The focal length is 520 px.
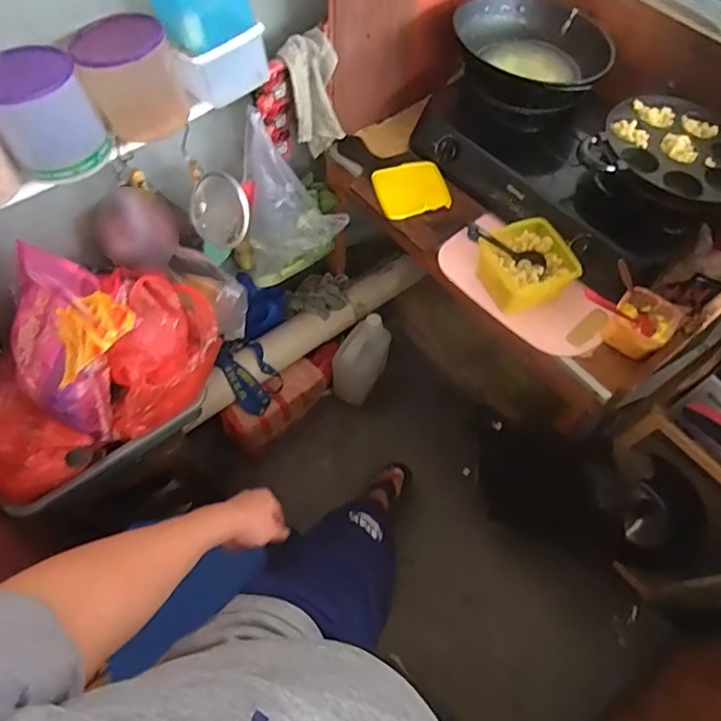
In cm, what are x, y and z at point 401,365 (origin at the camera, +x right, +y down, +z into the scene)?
(13.0, 1.5, 164.4)

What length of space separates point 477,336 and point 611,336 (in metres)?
0.631

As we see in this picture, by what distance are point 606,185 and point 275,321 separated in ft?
2.814

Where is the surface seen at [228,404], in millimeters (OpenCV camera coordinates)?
(-362, 122, 1415)

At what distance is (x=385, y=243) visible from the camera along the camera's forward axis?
1.725 metres

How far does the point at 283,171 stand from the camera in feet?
3.466

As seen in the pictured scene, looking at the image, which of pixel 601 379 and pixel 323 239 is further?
pixel 323 239

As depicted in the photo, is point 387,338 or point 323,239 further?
point 387,338

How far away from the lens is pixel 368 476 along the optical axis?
1669 millimetres

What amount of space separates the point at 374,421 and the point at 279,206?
799 millimetres

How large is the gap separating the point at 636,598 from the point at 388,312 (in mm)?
1022

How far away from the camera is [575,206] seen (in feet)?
3.416

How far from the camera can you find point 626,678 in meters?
1.288

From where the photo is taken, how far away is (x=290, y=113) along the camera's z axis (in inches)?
41.48

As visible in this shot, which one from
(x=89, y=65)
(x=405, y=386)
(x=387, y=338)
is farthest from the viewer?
(x=405, y=386)

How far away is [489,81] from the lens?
1062mm

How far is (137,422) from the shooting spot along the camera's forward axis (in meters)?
0.963

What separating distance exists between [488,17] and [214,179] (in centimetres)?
65.9

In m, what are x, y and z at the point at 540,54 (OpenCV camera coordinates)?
(0.380, -0.647, 1.091)

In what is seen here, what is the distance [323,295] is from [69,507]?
0.792m

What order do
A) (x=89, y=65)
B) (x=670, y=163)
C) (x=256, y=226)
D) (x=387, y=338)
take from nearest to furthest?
(x=89, y=65)
(x=670, y=163)
(x=256, y=226)
(x=387, y=338)

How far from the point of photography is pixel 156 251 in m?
1.052

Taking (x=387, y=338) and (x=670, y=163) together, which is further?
(x=387, y=338)
